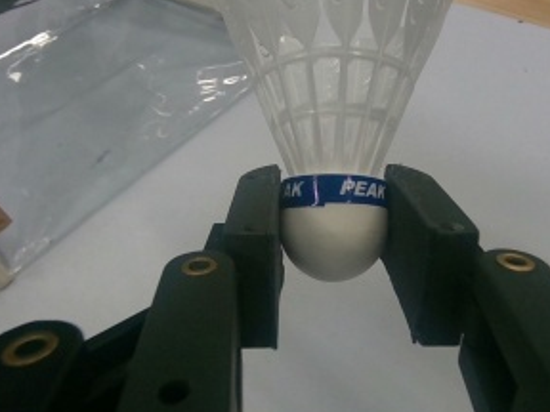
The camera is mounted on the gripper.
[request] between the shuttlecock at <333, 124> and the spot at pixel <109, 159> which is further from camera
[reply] Farther: the spot at pixel <109, 159>
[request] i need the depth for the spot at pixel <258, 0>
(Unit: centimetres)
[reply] Roughly 8.9 centimetres from the viewpoint.
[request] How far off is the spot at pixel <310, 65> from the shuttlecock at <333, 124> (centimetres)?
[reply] It's about 1.4 centimetres.
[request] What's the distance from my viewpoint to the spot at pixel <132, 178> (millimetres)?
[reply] 257 millimetres or so.
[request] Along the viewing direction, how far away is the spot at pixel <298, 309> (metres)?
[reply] About 0.193 metres from the camera.
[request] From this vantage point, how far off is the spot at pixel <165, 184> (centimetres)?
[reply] Close to 25.1 centimetres.
